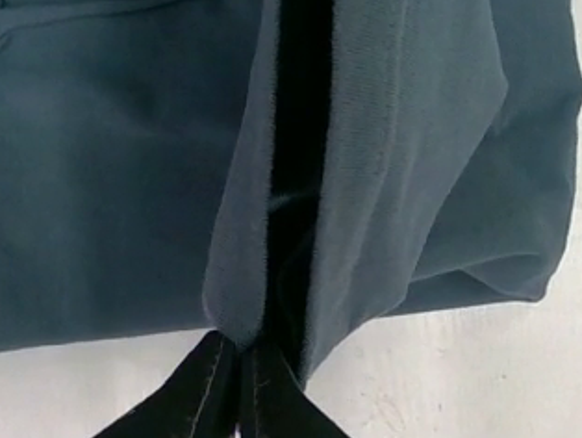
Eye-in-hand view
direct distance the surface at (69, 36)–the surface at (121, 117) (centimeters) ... 3.0
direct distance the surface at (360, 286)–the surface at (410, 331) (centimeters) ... 11.3
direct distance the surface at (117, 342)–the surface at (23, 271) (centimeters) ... 4.1
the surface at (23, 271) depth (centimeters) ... 23.7
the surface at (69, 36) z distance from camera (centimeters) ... 23.1
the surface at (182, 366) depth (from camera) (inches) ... 4.7
